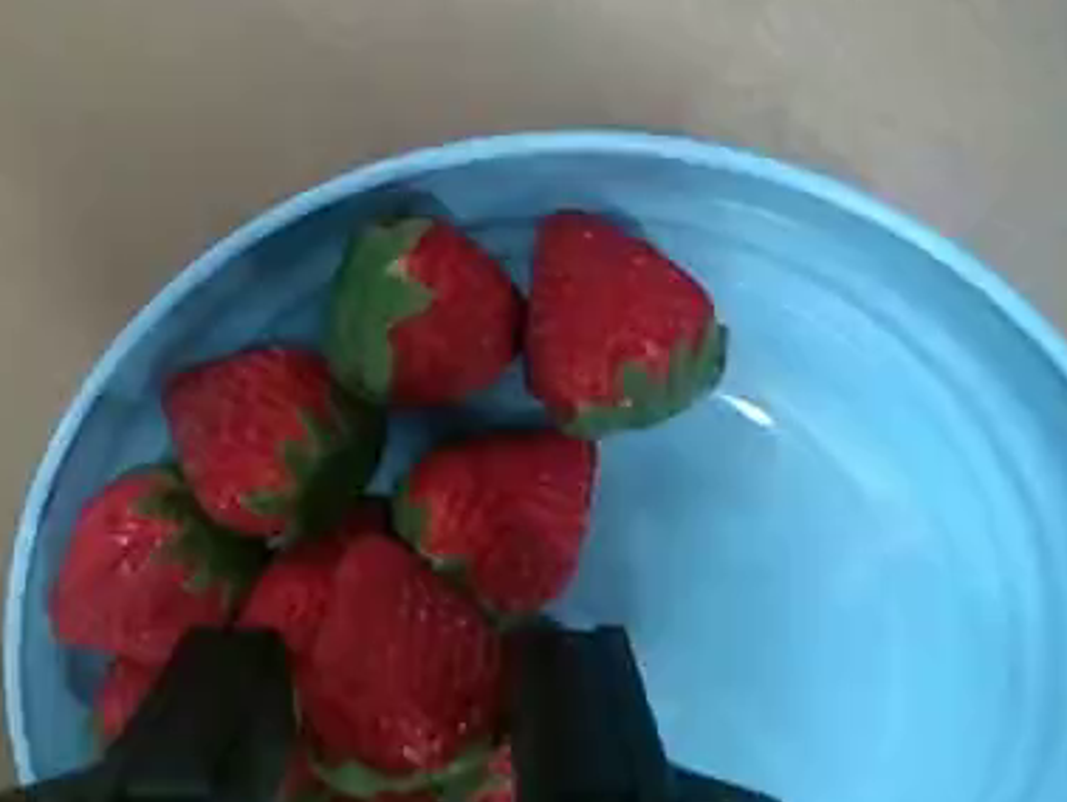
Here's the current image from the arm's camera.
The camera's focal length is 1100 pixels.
> Can you estimate how far the strawberry seen at column 625, row 334 is from the blue bowl seen at column 896, row 569? [millimetres] Answer in JSON.
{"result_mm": 72}
> Ignore everything else; how wide is the strawberry seen at column 625, row 334? [millimetres] Answer in JSON.
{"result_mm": 29}
> Which is the far one, the blue bowl or the strawberry seen at column 625, row 334? Answer in JSON.
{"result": "blue bowl"}
